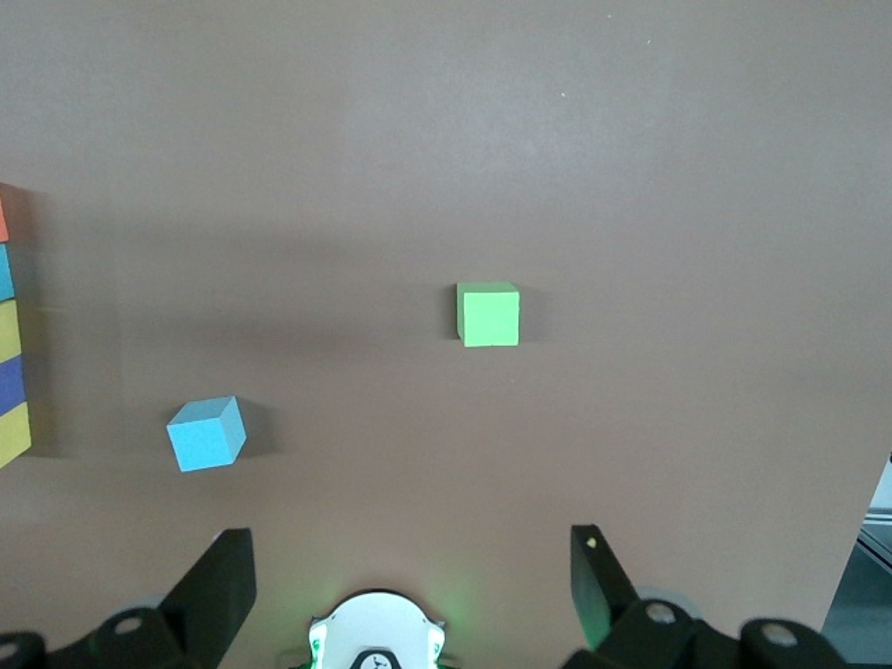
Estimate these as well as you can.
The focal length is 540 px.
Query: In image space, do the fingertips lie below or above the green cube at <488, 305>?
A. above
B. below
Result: B
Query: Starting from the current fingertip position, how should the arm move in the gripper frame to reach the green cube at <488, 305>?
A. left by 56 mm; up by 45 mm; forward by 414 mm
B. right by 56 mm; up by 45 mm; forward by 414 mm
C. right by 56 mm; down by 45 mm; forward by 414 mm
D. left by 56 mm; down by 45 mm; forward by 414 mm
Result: B
